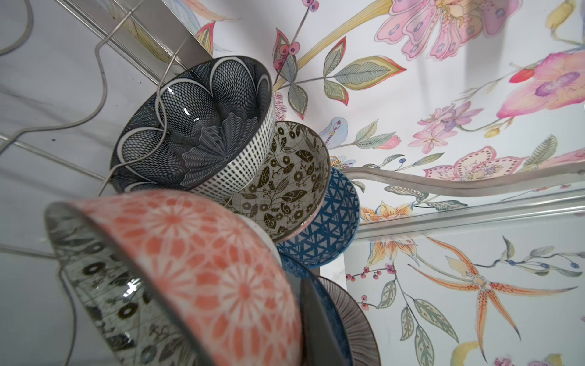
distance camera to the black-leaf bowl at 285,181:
227 millimeters
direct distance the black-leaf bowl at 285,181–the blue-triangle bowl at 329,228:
66 millimeters
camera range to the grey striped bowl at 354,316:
172 millimeters
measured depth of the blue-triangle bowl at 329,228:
210 millimeters
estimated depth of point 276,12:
213 millimeters
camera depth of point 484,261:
448 millimeters
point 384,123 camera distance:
325 millimeters
